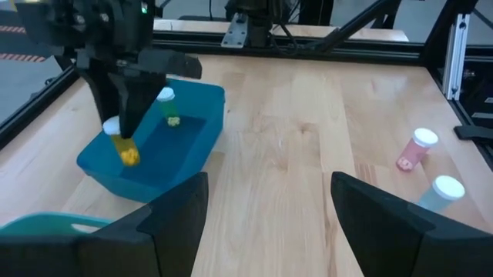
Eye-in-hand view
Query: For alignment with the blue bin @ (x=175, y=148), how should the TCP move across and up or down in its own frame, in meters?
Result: It's 0.122 m to the left and 0.085 m down in the gripper's frame.
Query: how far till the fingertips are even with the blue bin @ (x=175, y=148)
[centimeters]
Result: The blue bin @ (x=175, y=148) is 25.4 cm ahead.
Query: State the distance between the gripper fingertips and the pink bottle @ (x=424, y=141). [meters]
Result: 0.278 m.
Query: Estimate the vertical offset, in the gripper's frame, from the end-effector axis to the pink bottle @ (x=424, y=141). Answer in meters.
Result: Move 0.047 m down.
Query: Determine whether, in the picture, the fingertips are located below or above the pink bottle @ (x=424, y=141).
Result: In the picture, the fingertips are below the pink bottle @ (x=424, y=141).
